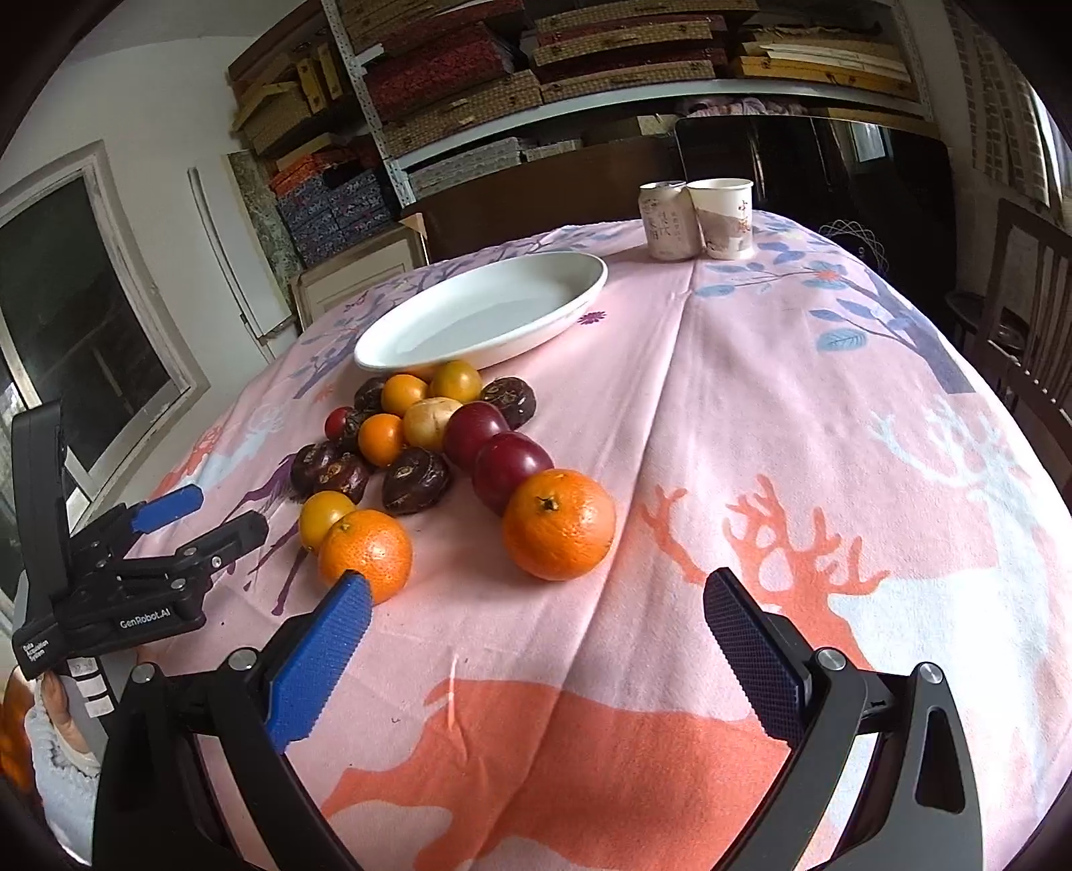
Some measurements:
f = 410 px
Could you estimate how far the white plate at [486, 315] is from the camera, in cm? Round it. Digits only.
41

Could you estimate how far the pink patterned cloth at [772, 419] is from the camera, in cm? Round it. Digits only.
19

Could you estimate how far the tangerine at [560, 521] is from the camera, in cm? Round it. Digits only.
15

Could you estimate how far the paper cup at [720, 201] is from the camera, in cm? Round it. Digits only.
33

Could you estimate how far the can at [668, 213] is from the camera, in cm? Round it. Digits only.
37

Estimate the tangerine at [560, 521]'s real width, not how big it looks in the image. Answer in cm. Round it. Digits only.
4

